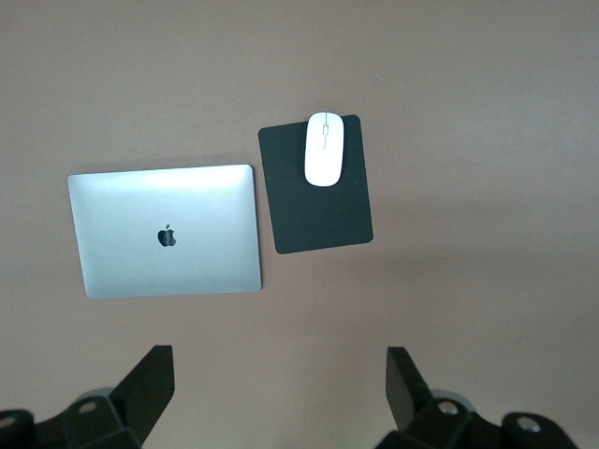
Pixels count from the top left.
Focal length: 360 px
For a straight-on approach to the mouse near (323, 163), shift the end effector 42 millimetres right and 128 millimetres up.
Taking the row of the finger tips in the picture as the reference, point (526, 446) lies below it.
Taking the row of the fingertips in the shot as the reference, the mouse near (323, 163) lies above it.
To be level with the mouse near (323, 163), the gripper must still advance 408 millimetres.
